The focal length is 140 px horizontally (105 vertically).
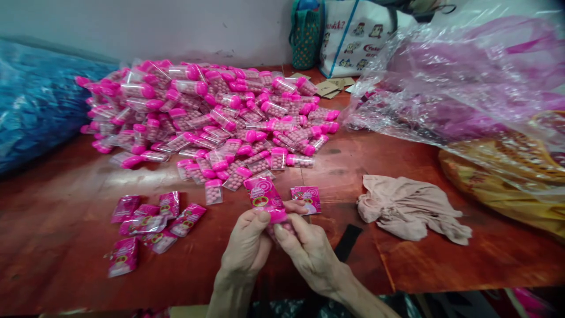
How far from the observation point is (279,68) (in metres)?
0.581

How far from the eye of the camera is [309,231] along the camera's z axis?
168 mm

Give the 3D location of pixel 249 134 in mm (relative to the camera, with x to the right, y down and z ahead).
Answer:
(-87, -73, 332)

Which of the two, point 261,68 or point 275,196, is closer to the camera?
point 275,196

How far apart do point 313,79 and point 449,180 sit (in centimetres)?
57.1

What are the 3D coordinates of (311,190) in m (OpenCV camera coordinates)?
(0.056, 0.095, 0.302)

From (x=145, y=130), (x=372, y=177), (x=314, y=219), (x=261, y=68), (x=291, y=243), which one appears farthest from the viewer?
(x=261, y=68)

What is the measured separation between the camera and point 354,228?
26.9 cm

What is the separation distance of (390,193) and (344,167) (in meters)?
0.111

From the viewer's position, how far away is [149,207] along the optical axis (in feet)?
0.976

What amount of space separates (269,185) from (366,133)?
1.118ft

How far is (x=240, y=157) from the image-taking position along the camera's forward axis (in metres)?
0.369

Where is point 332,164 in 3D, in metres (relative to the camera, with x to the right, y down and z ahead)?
(0.115, 0.022, 0.341)

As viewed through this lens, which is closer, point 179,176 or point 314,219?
point 314,219

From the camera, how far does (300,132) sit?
1.134 feet

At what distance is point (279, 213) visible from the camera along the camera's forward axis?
6.83 inches

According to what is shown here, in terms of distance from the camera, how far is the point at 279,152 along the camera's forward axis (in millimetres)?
347

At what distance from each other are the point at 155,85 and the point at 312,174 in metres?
0.496

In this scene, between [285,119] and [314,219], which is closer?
[314,219]

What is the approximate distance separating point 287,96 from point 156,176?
1.432 ft

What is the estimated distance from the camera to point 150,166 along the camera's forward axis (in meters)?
0.379

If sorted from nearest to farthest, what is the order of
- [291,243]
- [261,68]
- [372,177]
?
[291,243], [372,177], [261,68]

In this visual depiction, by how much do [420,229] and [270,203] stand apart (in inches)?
10.95
